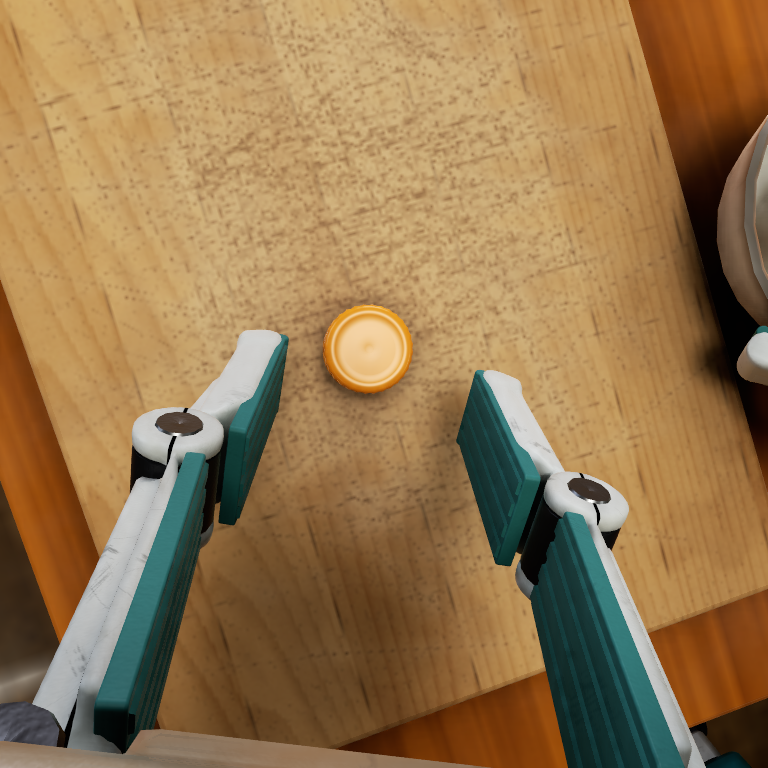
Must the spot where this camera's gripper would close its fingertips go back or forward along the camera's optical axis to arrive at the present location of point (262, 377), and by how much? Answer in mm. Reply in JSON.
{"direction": "back", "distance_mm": 20}

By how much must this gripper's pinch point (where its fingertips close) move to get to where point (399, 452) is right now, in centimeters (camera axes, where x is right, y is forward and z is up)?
(0.8, 6.7, -1.6)

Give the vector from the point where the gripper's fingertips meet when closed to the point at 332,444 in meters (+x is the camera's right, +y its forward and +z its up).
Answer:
(-0.017, 0.064, -0.013)

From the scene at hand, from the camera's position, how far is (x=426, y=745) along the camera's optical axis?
267 millimetres

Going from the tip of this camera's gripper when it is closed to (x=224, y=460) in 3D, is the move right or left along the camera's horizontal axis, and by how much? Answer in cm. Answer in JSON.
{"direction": "left", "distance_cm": 3.3}

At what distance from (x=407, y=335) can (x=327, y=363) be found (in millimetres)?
29

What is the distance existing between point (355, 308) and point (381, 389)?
0.03 metres

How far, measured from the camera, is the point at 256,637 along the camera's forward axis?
0.777 ft

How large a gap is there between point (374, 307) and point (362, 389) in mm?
28

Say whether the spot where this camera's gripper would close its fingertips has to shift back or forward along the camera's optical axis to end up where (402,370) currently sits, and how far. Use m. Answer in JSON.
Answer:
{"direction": "forward", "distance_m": 0.048}

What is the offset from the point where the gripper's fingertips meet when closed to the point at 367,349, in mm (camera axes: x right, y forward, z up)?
(-4, 47, 21)

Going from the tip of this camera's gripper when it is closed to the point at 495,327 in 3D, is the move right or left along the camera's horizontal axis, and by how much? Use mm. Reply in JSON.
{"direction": "right", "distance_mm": 44}

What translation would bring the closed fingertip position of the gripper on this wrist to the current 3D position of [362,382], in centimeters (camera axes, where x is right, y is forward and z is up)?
(-0.5, 4.7, 1.0)

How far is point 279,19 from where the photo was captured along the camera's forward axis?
22.9 centimetres

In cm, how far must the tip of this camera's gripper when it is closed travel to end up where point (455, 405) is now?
7.4

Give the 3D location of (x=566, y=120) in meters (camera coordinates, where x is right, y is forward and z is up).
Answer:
(0.068, 0.240, 0.098)

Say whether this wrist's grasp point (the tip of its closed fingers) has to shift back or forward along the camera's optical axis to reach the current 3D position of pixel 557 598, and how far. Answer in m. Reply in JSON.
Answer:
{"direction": "back", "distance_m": 0.053}

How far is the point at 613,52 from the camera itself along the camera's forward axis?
241 millimetres

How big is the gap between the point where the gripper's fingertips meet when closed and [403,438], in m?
0.07

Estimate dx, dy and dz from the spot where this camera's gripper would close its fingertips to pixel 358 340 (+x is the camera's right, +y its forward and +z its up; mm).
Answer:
(-7, 46, 24)
